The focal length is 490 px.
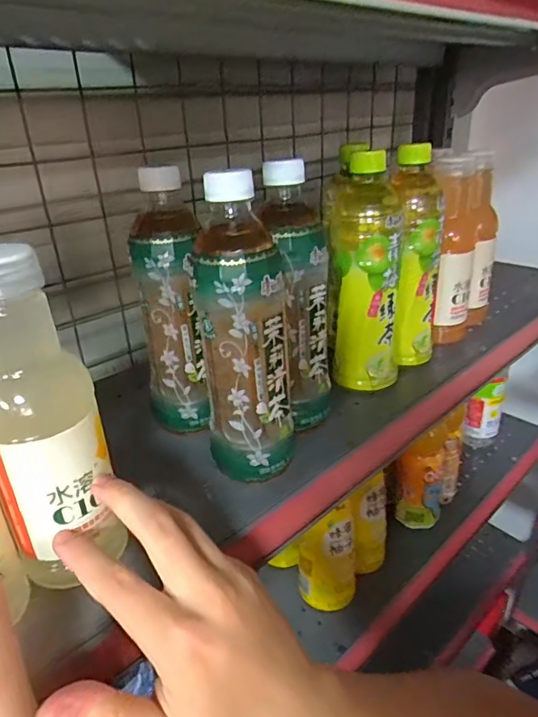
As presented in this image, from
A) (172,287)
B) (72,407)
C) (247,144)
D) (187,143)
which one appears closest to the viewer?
(72,407)

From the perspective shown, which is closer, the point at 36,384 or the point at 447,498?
the point at 36,384

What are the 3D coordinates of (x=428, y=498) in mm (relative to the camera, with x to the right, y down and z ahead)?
(212, 186, 650)

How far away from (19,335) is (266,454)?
183mm

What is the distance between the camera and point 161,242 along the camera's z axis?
359 millimetres

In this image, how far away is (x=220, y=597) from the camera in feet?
0.802

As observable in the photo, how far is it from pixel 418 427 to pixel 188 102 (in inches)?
16.61

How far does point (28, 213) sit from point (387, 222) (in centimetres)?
37.1

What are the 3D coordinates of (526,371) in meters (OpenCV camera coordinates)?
(0.644, 0.031, 1.223)

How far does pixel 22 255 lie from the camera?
0.789 feet

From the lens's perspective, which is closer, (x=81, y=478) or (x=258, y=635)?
(x=258, y=635)

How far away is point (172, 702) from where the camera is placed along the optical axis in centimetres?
22.3

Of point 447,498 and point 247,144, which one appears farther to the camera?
point 447,498

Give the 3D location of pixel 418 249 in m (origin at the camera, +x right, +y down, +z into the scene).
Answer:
(0.143, -0.104, 0.467)

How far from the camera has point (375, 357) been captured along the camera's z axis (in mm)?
465

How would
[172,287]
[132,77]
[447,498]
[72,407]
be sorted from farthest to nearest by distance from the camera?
[447,498] → [132,77] → [172,287] → [72,407]

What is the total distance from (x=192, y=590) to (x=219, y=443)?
13.4cm

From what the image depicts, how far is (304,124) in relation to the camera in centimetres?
63.8

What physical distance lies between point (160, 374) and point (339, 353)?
0.173m

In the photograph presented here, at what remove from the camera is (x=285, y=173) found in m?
0.353

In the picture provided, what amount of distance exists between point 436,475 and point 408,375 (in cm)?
18.6

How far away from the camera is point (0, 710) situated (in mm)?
201

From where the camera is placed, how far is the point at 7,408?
0.253 m
